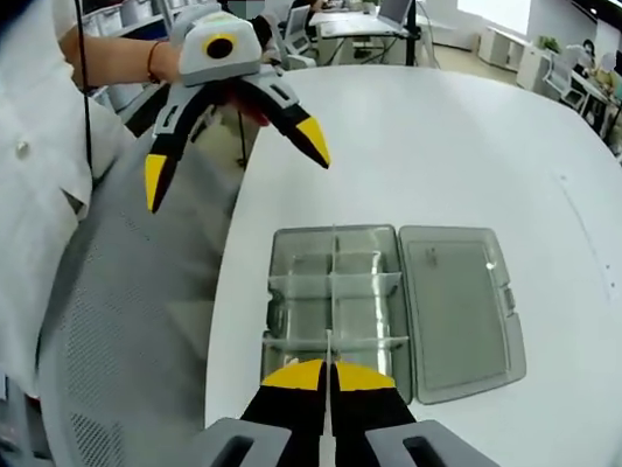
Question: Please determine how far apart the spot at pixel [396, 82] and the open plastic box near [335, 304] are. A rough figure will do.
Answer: Estimated: 561 millimeters.

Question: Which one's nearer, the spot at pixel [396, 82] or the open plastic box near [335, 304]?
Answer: The open plastic box near [335, 304] is closest.

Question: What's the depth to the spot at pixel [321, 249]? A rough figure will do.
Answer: About 260 millimeters.

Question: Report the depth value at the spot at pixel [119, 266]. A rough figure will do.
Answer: The camera is 200 millimeters from the spot at pixel [119, 266].

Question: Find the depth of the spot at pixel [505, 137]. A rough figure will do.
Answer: Around 357 millimeters.

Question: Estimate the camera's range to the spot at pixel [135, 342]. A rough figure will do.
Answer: Its depth is about 185 millimeters.

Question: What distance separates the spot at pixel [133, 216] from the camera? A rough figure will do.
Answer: Roughly 224 millimeters from the viewpoint.

